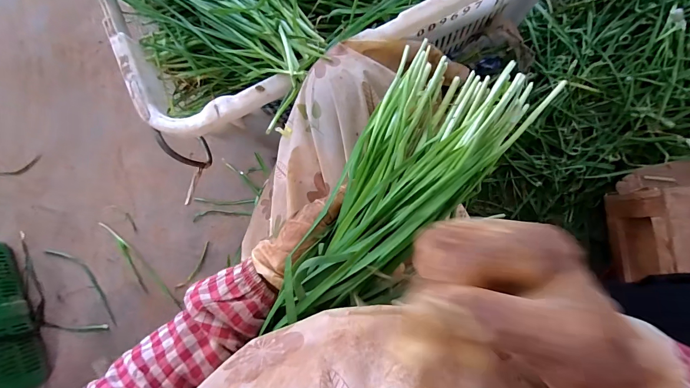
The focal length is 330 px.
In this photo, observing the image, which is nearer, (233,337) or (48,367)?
(233,337)

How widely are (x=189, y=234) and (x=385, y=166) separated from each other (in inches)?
25.75

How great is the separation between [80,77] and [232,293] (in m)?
0.948

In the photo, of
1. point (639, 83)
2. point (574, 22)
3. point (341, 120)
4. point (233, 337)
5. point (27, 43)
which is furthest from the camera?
point (27, 43)

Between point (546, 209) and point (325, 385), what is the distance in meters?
0.639

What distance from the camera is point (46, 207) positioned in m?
0.851

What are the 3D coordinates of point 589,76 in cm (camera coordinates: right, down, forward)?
(46.7, -22.6, 62.5)

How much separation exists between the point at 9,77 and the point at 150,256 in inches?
25.40

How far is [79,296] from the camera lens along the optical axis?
0.826 meters

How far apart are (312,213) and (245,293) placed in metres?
0.091

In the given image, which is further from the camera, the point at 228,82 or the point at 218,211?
the point at 218,211

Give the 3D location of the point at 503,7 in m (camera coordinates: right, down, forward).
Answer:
(0.234, -0.276, 0.484)

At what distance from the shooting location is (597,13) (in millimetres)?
645

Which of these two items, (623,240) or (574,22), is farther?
(574,22)

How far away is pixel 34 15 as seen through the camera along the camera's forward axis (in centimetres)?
89.3

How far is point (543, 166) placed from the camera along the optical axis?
64.9 cm

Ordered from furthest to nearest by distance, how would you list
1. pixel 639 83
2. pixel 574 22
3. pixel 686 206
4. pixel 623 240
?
pixel 574 22 → pixel 639 83 → pixel 623 240 → pixel 686 206

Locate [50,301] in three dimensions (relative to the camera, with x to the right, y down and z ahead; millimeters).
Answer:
(-733, 269, 813)

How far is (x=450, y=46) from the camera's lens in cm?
53.0

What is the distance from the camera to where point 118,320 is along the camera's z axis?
0.796 metres

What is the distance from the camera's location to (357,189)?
299mm

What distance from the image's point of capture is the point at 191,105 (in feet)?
1.599

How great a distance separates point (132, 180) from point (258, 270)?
28.45 inches
